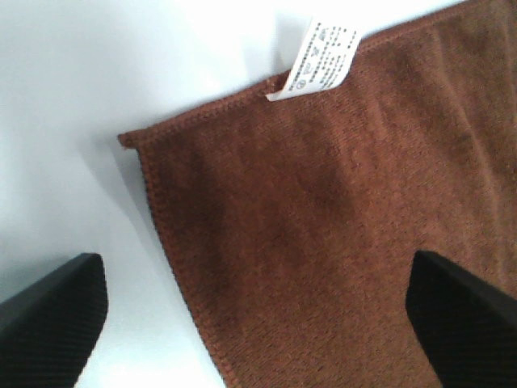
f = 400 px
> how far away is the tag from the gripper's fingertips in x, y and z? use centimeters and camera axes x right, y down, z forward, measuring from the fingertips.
[2.5, -7.7, 1.8]
